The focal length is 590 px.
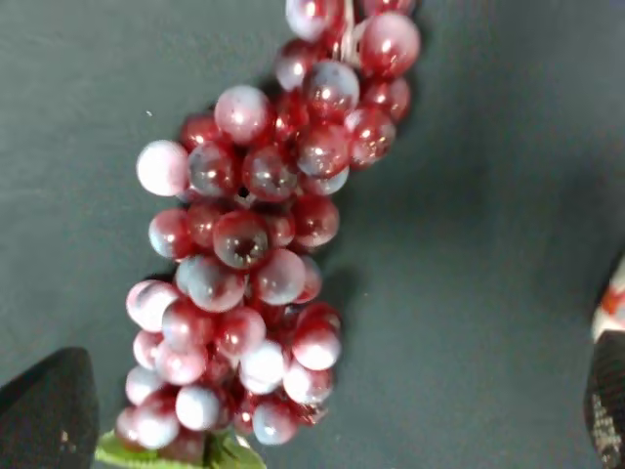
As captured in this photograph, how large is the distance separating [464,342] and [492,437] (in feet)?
0.216

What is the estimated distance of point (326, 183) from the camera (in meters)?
0.201

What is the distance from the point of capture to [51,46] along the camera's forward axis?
20.1 centimetres

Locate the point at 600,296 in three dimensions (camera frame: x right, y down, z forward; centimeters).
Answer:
(14.0, 2.9, 29.7)

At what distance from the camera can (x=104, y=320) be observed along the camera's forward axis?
0.813 feet

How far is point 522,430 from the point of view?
32.2 cm

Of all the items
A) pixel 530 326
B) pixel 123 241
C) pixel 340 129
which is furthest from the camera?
pixel 530 326

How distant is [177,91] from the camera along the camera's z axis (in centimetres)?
21.6

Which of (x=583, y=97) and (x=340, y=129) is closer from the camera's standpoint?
(x=340, y=129)

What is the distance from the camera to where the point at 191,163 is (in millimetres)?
190

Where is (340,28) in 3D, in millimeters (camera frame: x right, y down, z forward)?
(7, -68, 194)

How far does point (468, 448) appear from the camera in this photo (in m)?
0.320

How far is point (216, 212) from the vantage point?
197 millimetres

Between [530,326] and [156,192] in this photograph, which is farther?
[530,326]

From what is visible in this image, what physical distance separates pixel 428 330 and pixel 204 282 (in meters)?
0.135

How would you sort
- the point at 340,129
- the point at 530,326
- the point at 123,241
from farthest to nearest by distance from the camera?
the point at 530,326 > the point at 123,241 > the point at 340,129

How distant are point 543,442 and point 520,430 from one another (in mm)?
19

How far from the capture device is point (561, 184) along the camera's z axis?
26.7 centimetres

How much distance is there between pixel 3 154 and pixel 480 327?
21.9 cm

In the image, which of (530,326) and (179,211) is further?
(530,326)

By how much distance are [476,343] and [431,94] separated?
127 mm

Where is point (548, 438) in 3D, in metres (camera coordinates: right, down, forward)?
(0.127, 0.110, 0.329)

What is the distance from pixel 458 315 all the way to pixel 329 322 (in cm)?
8.5
